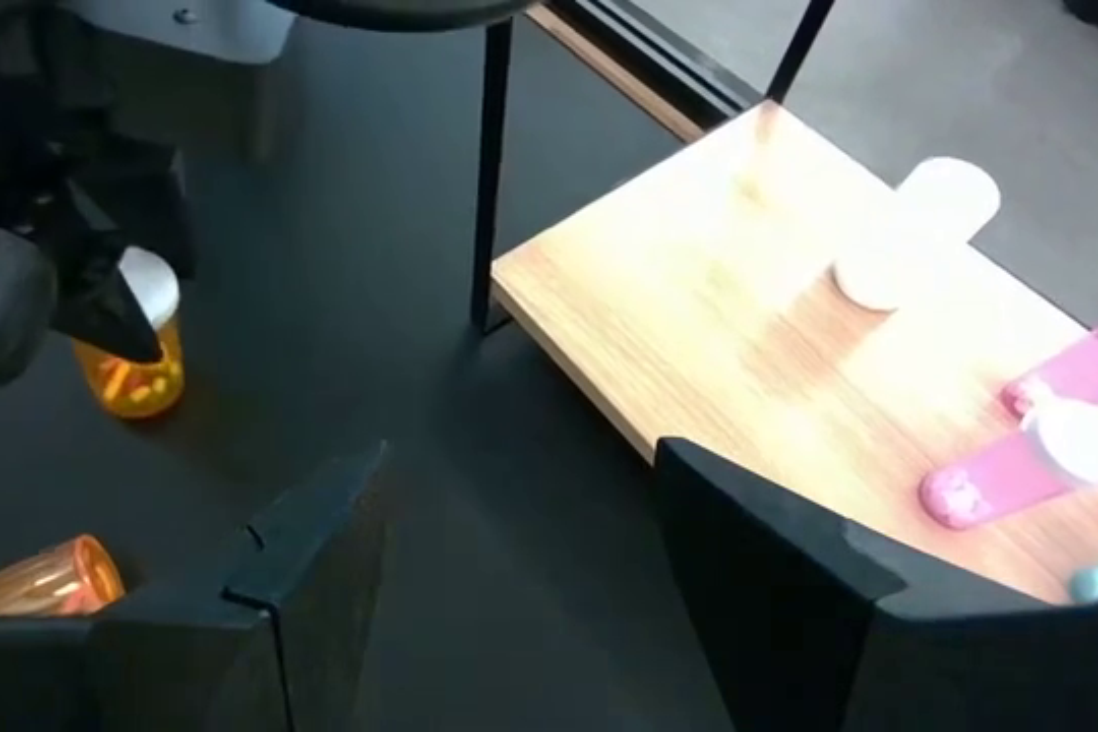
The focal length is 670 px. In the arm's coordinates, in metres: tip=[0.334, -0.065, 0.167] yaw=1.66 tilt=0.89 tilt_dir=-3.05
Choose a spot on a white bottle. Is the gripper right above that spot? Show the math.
White bottle: at (946, 206)
Spot straight below the gripper: (503, 634)
Offset right in the picture ≈ 0.166 m
Offset up in the picture ≈ 0.135 m
Picture right, in the arm's axes = (cos(yaw), sin(yaw)) = (cos(1.66), sin(1.66)) = (-0.089, 0.996)
Picture up, in the arm's axes = (-sin(yaw), cos(yaw)) = (-0.996, -0.089)
Move = offset right × picture right + offset up × picture up = 0.166 × (-0.089, 0.996) + 0.135 × (-0.996, -0.089) = (-0.149, 0.153) m
Goal = tip + move = (0.334, -0.065) + (-0.149, 0.153) = (0.185, 0.088) m
Length of the move = √((-0.149)² + 0.153²) = 0.214 m
Lined up (within 0.02 m)? 0.214 ≥ 0.02, so no
